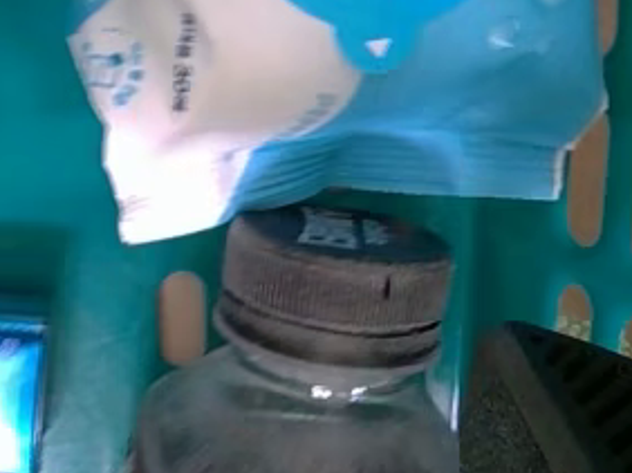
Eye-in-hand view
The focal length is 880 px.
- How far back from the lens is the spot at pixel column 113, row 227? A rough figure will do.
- 18 centimetres or so.
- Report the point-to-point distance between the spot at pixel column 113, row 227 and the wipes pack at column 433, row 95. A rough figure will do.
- Estimated: 8 centimetres.
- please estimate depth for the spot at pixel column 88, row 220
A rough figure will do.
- 18 centimetres from the camera.
